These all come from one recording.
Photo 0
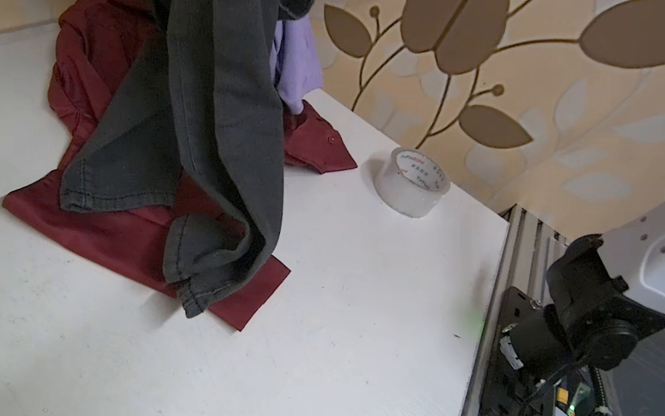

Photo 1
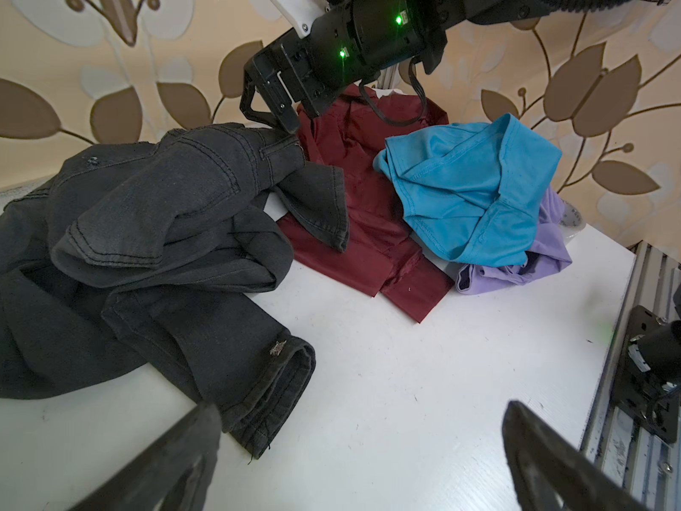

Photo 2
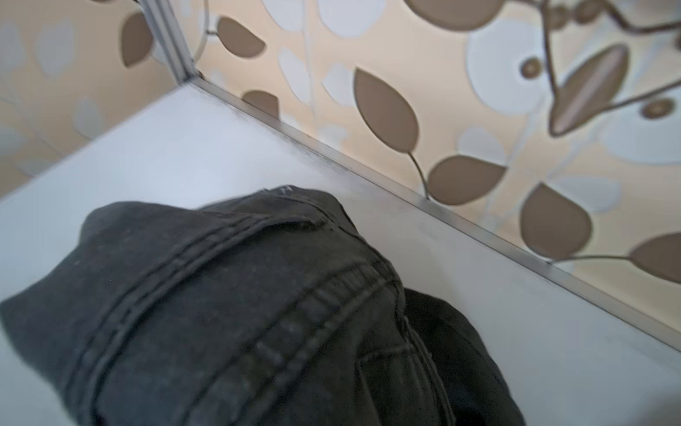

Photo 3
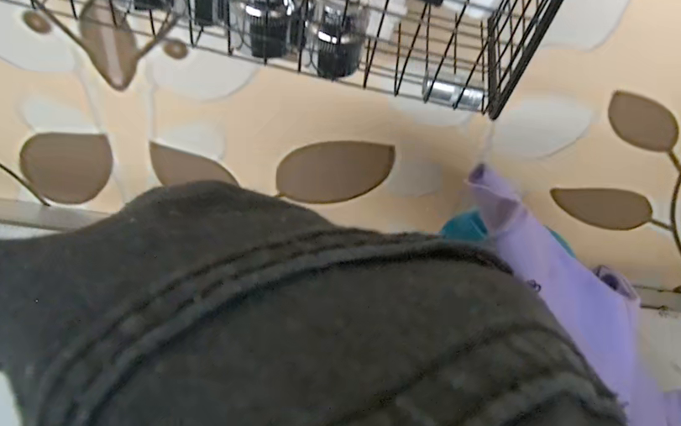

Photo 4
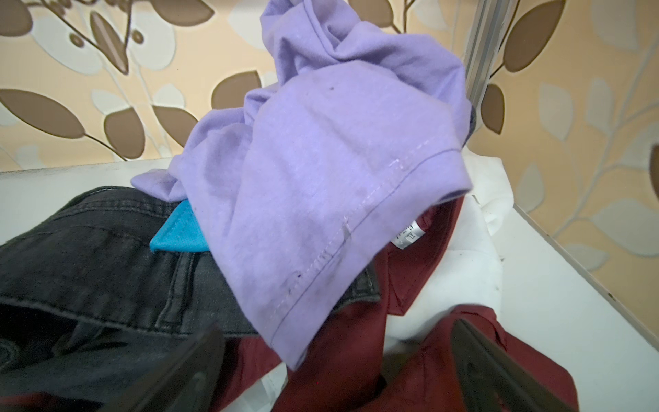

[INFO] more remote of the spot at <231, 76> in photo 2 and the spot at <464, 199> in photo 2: The spot at <231, 76> in photo 2
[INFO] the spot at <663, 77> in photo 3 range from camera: 385 millimetres
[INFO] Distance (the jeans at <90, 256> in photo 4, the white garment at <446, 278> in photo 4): 225 millimetres
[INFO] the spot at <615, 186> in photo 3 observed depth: 477 millimetres
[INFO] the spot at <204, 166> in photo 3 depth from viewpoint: 525 millimetres
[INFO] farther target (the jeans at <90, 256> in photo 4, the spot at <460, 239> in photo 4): The spot at <460, 239> in photo 4
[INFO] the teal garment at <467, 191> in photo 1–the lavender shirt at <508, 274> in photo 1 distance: 125 millimetres
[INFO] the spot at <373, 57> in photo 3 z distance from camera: 227 millimetres
